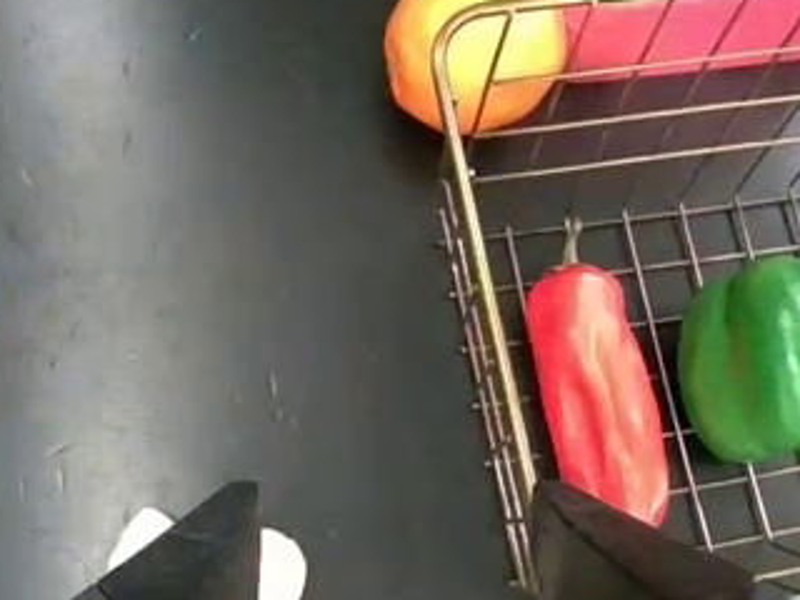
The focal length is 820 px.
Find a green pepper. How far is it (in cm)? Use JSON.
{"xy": [791, 353], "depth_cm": 29.6}
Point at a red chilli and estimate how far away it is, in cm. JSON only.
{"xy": [601, 393], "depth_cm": 32.7}
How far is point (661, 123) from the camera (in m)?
0.393
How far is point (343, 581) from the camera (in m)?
0.334
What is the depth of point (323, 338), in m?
0.355
